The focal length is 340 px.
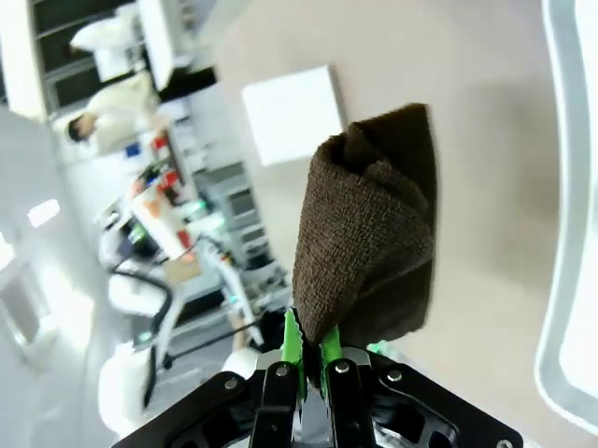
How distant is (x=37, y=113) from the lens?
413.2 cm

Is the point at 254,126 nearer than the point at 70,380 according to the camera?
Yes

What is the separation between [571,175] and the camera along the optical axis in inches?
6.62

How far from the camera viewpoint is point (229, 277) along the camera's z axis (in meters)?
2.442

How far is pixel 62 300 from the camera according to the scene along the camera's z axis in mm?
3061

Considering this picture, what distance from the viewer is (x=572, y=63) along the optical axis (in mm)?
142

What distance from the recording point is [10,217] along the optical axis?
245.6cm

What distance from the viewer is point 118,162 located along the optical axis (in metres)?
5.211

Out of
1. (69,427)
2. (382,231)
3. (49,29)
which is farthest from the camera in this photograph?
(49,29)

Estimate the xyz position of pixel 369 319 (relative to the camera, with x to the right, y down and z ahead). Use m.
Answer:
(0.031, 0.040, 0.147)

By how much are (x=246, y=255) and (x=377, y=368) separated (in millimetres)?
2141

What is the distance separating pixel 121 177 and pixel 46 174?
59.09 inches

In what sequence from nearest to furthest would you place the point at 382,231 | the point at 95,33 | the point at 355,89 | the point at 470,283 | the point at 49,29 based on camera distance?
1. the point at 382,231
2. the point at 470,283
3. the point at 355,89
4. the point at 95,33
5. the point at 49,29

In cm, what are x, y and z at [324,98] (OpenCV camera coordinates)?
(3.1, -16.2, 39.6)

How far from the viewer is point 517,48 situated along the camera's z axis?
0.181 metres

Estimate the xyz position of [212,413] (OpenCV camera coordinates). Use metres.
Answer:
(-0.024, 0.052, 0.085)

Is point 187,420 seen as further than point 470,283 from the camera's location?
No

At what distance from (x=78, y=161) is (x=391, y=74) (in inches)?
240.48

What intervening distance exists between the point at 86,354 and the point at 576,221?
4079mm

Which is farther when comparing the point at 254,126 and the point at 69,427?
the point at 69,427

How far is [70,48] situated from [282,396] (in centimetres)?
460.5

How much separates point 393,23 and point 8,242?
339.8 cm

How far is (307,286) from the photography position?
0.412 feet
